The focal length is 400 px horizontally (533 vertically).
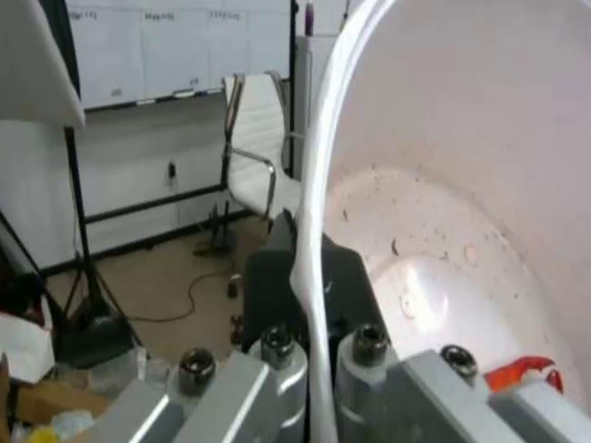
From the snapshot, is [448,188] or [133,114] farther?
[133,114]

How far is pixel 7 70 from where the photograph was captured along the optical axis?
1.27 meters

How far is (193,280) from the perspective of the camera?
267.0 cm

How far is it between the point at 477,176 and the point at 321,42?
3288mm

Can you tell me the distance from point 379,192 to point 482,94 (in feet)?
0.22

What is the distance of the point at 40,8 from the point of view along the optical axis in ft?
3.76

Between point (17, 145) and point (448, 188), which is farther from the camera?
point (17, 145)

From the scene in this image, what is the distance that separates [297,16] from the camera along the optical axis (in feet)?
10.92

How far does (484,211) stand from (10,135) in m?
2.65

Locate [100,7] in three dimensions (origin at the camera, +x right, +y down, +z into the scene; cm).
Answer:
(-113.5, -93.9, 228.1)

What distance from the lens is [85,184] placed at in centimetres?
254.6

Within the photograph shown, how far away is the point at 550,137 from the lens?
0.761ft

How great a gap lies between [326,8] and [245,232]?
1533 mm

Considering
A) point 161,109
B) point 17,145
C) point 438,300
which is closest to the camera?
point 438,300

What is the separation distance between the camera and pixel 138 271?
2692mm

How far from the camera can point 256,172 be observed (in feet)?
7.17

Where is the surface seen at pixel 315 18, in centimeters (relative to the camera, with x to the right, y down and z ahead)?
(15.6, -123.9, 336.6)

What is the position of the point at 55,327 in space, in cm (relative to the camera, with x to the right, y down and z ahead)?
(-121.3, 40.3, 192.0)

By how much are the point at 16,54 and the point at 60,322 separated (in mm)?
1147

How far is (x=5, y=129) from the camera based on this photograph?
217.2 centimetres

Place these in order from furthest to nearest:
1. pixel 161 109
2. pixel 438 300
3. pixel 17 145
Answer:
pixel 161 109 > pixel 17 145 > pixel 438 300

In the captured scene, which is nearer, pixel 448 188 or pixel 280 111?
pixel 448 188

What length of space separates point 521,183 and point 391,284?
0.09m
